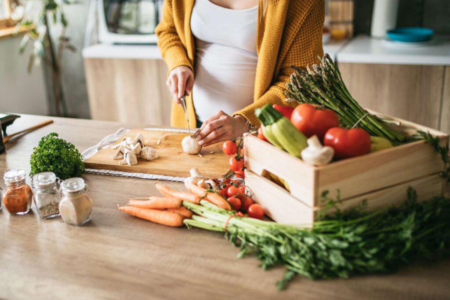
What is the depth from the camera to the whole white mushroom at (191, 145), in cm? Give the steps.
Opposite edges: (181, 147), (201, 147)
True span across the line of sight: about 6.8 cm
Span in the image = 201 - 181 = 20 px
Focal length: about 460 px
Distance from the camera = focal length * true span / span in the image = 460 * 6.8 / 20 = 156.4 cm
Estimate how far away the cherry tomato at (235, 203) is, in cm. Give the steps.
Opposite edges: (234, 196), (234, 210)
True span across the line of sight: about 3.4 cm
Span in the image = 210 - 196 = 14 px
Distance from the camera = focal length * true span / span in the image = 460 * 3.4 / 14 = 111.7 cm
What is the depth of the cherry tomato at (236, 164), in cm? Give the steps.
Opposite edges: (235, 156), (235, 171)
True span across the line of sight: about 4.3 cm
Span in the image = 171 - 156 = 15 px
Distance from the camera = focal length * true span / span in the image = 460 * 4.3 / 15 = 131.9 cm
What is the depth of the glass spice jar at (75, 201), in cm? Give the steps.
Opposite edges: (75, 177), (75, 225)
True span across the line of sight: about 12.1 cm
Span in the image = 225 - 177 = 48 px
Distance from the camera = focal length * true span / span in the image = 460 * 12.1 / 48 = 116.0 cm
